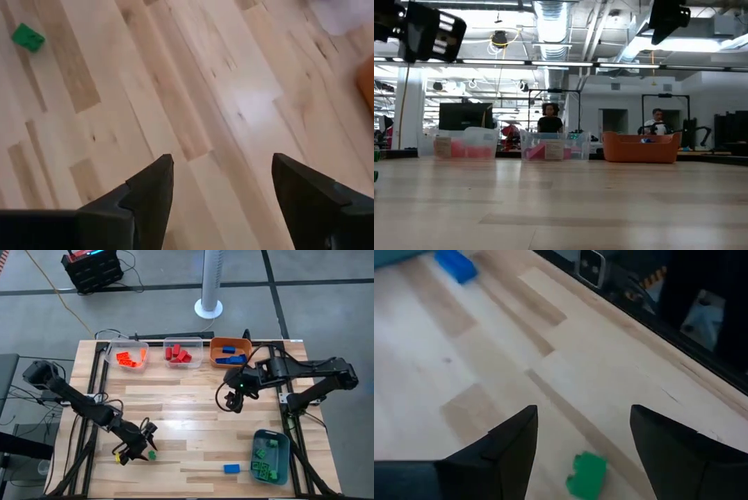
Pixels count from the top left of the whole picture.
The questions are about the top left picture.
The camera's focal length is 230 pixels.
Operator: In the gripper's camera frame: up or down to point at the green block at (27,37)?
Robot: up
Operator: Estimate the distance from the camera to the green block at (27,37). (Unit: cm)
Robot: 35.7 cm
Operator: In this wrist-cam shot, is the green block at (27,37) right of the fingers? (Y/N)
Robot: N
